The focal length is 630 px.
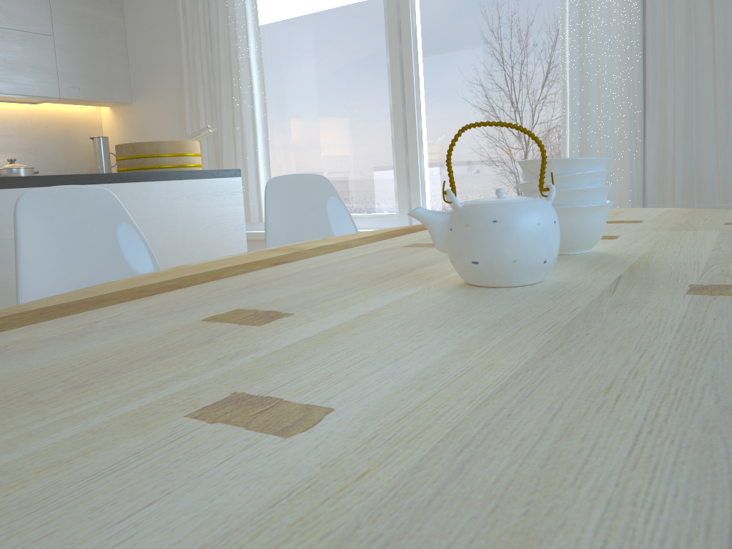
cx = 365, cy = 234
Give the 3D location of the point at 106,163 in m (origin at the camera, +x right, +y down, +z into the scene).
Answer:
(-1.99, -0.55, 4.85)

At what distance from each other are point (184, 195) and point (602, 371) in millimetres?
2471

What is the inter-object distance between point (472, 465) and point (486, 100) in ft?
11.0

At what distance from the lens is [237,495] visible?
308 mm

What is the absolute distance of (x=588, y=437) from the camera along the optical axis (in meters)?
0.35

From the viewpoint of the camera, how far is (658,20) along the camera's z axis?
113 inches

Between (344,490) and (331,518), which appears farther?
(344,490)

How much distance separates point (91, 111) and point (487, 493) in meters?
5.34

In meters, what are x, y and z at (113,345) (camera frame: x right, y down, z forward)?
(-0.25, 0.11, 0.62)

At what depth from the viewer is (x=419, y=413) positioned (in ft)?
1.31

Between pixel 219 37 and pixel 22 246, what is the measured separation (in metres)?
3.16

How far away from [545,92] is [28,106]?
361 centimetres

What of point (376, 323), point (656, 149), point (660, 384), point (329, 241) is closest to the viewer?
point (660, 384)

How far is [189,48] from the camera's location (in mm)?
4422

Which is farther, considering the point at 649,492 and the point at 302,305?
the point at 302,305

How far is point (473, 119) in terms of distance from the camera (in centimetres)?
356

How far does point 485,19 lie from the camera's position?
3459 millimetres

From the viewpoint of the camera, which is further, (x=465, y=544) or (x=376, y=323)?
(x=376, y=323)

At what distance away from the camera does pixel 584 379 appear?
0.44 metres

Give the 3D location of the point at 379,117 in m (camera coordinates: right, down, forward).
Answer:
(0.09, -0.72, 3.87)

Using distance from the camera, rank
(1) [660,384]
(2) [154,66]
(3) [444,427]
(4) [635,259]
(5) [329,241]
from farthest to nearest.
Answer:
(2) [154,66]
(5) [329,241]
(4) [635,259]
(1) [660,384]
(3) [444,427]

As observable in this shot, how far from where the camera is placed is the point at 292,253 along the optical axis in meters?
1.32

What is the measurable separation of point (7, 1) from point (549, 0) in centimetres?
336
